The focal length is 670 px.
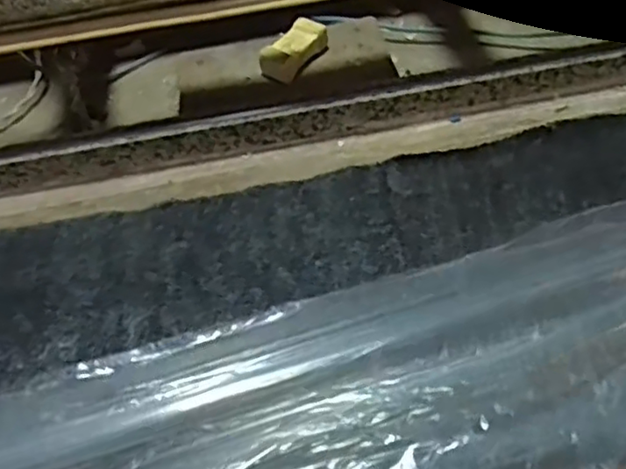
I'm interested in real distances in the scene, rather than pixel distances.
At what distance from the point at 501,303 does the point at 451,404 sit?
6.2 cm

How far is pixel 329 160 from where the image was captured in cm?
42.7

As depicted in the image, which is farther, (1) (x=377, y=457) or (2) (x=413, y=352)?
(2) (x=413, y=352)

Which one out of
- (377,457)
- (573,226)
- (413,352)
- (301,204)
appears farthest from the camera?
(301,204)

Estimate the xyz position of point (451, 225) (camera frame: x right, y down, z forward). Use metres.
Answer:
(0.079, -0.005, 0.380)

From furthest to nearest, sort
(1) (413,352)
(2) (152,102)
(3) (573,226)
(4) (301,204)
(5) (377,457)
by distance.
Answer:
(2) (152,102) → (4) (301,204) → (3) (573,226) → (1) (413,352) → (5) (377,457)

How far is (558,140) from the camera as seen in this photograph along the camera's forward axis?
1.336 ft

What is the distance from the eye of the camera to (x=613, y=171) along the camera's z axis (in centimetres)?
38.9

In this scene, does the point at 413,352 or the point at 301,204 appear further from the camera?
the point at 301,204

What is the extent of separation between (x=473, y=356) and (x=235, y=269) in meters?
0.14

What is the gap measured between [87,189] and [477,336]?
25.5 centimetres

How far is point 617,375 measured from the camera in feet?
1.03

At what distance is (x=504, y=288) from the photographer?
0.35 meters

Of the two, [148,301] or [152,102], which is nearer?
[148,301]

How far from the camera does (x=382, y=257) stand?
0.37 meters

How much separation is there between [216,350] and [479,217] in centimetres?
16.7

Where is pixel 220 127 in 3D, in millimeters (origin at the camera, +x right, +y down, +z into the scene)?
(-57, -66, 414)

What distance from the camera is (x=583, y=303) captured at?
338mm

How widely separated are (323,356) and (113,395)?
0.10 m

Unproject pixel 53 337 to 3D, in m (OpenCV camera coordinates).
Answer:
(-0.138, 0.055, 0.357)

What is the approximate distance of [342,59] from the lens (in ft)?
1.50

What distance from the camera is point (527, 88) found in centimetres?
42.9

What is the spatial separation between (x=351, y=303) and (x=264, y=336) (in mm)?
47
